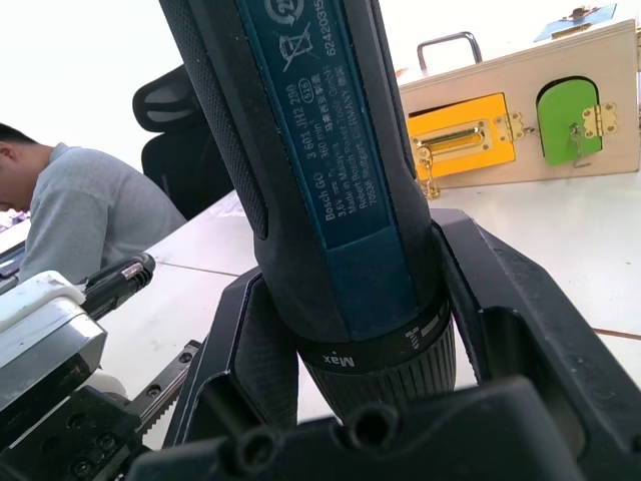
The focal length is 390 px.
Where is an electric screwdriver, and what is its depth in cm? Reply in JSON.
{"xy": [292, 75], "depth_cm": 5.8}
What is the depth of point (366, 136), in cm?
6.2
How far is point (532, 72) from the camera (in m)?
0.316
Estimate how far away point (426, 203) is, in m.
0.073
